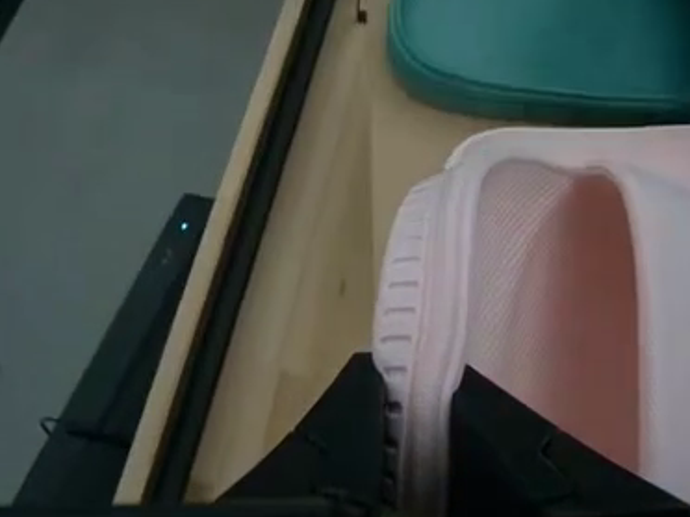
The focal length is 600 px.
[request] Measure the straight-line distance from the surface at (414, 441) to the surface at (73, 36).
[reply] 174 cm.
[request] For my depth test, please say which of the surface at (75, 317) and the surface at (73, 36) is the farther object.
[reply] The surface at (73, 36).
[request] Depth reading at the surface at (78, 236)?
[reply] 136 cm.
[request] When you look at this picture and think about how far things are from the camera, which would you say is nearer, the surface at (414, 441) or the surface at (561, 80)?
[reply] The surface at (414, 441).
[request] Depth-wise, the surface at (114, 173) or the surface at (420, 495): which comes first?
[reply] The surface at (420, 495).
